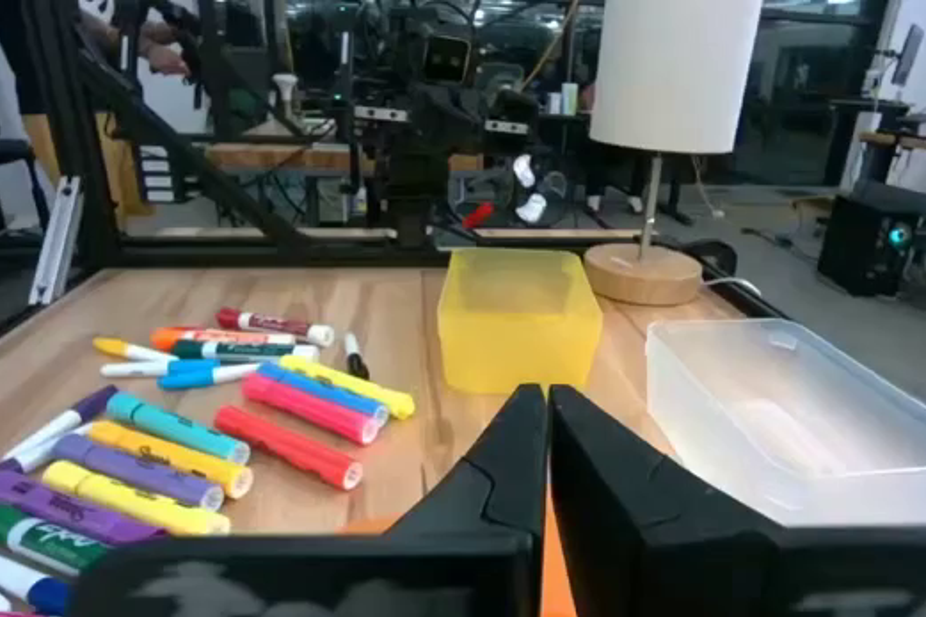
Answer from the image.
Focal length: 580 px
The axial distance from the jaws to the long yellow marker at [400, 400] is 27.3 cm.
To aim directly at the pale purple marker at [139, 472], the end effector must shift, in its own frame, down.
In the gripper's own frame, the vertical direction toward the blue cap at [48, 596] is down.
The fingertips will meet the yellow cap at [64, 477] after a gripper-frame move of 25.6 cm to the left, 14.1 cm down and 17.4 cm forward.
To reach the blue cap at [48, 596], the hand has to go left.
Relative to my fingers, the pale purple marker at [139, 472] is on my left.
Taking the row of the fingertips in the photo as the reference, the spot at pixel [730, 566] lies below it.
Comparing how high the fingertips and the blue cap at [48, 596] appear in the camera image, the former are higher.
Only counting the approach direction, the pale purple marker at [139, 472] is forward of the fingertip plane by 18.2 cm.
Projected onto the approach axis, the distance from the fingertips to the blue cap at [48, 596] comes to 10.2 cm.
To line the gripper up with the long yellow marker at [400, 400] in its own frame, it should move 8.3 cm to the left and 14.6 cm down.
